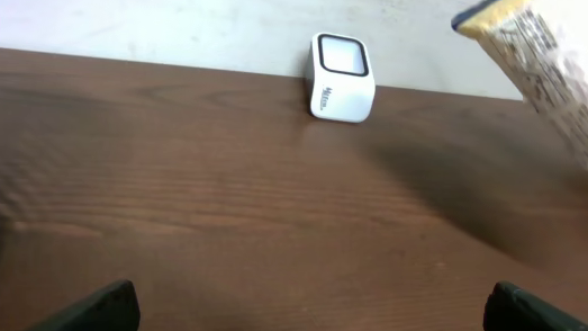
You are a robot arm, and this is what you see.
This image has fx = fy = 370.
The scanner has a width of 9 cm.
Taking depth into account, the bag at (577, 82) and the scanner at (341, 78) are 30 cm apart.
